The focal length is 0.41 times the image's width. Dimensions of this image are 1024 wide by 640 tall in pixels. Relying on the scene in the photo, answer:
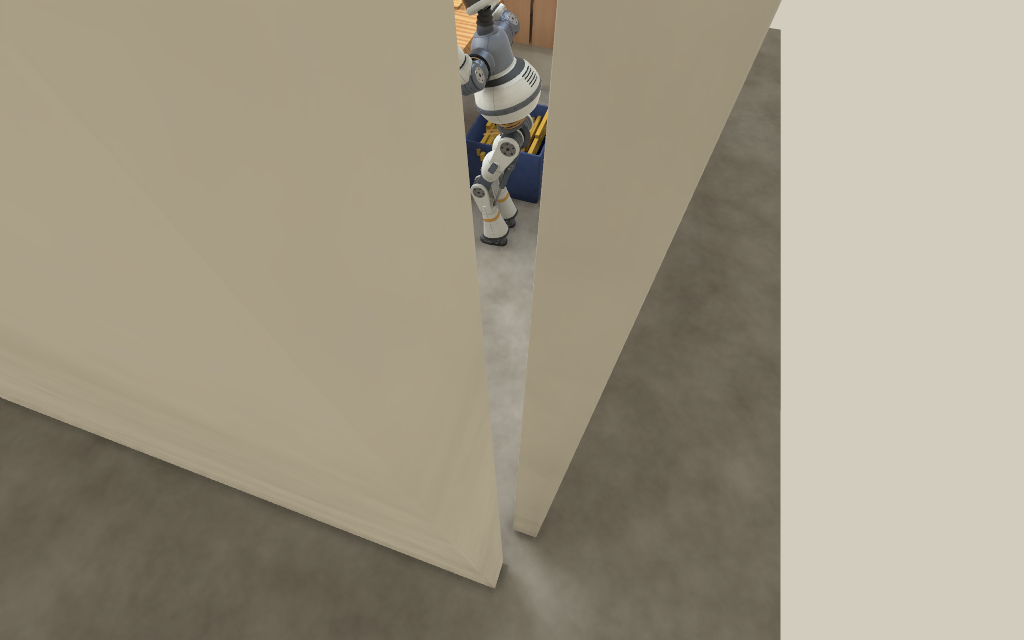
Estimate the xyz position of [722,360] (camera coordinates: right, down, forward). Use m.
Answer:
(1.068, 0.205, 2.244)

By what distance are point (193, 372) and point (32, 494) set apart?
269.7cm

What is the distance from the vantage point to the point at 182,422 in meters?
0.264

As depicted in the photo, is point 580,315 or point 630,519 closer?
point 580,315

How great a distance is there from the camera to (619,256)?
0.348 metres

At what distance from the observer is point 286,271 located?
0.084 m

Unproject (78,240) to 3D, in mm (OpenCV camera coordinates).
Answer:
(-70, -13, 72)

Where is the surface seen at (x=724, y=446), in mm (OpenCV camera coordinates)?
(965, 574, 2008)

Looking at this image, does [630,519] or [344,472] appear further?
[630,519]

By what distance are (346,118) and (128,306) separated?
0.202 feet

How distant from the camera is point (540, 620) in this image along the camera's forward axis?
1650mm

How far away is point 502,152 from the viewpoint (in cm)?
207.1

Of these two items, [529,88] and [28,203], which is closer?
[28,203]

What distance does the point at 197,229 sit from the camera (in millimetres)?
63

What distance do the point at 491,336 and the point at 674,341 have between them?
0.953m

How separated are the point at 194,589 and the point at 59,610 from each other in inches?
18.90

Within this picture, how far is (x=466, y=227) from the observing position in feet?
0.590

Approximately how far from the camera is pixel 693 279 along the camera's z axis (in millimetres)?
2521

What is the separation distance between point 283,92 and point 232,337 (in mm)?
48

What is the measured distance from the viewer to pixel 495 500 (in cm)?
66.0

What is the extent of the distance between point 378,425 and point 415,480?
0.074 m

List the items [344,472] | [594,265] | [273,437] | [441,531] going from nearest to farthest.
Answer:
[273,437], [344,472], [441,531], [594,265]

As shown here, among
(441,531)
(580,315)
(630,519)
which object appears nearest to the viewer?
(441,531)
